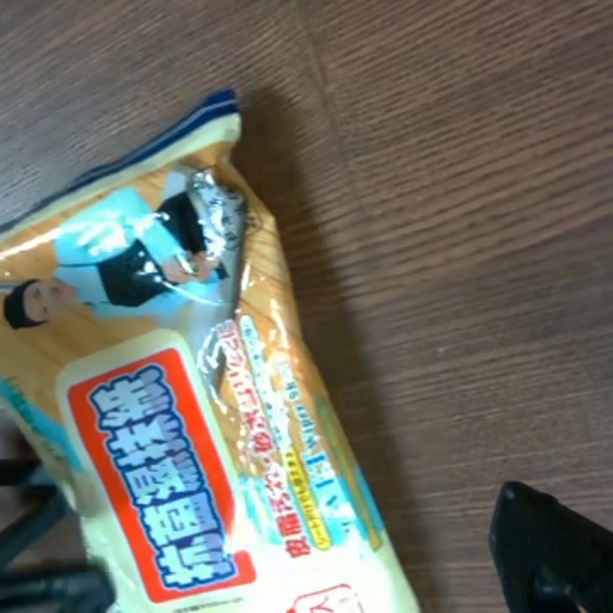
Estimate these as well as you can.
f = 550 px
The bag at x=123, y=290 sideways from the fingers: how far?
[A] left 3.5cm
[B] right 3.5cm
A
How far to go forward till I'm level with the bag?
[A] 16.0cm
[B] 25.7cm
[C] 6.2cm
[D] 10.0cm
D
